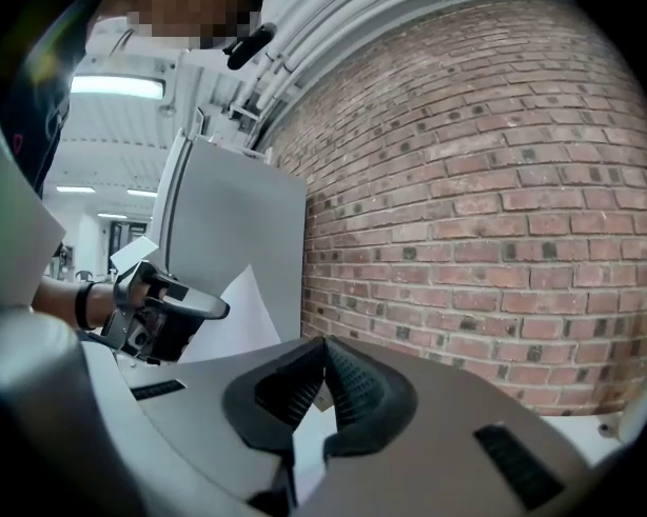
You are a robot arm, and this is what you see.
What's the depth of the point at <227, 184> in this frame? Roughly is fine.
48 cm.

Find the distance between the point at <347, 116> and the camera. Roughly is fine.
Looks like 66 cm.

So how far is the point at <346, 197> from the point at <330, 155>? Roughly is fine.
~30 cm

From where this photo was taken, how far away is the point at <330, 155>? Roughly is fine.
Maybe 74 cm.

camera to the point at <346, 197> distance pls
Roughly is fine.
Close to 64 cm.

